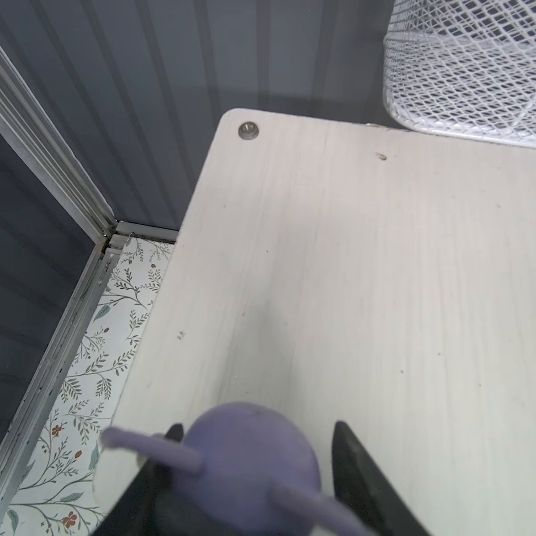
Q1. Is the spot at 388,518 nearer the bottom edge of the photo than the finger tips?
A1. Yes.

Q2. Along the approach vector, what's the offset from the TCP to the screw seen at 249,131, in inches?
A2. 5.3in or so.

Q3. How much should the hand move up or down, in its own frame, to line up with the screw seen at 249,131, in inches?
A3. Shift 3.0in up.

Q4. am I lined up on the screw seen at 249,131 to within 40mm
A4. No

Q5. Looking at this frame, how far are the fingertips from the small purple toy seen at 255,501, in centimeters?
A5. I estimate 2.9cm.

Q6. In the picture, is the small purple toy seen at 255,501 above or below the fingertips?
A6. The small purple toy seen at 255,501 appears below the fingertips in the picture.

